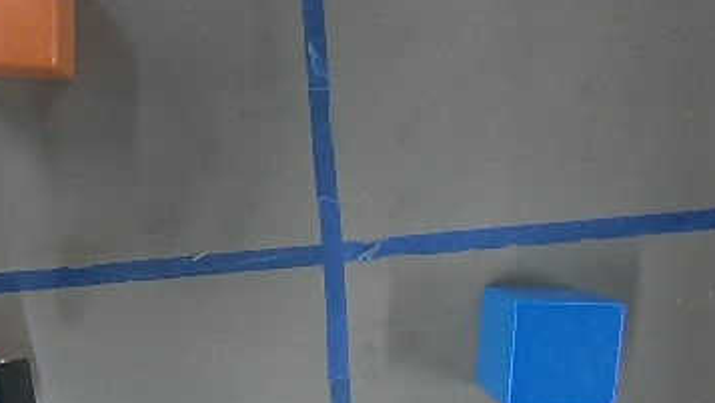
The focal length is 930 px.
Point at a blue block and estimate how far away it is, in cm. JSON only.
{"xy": [551, 339], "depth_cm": 40.2}
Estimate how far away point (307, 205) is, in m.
0.441
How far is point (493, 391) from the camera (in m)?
0.430
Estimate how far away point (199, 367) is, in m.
0.454
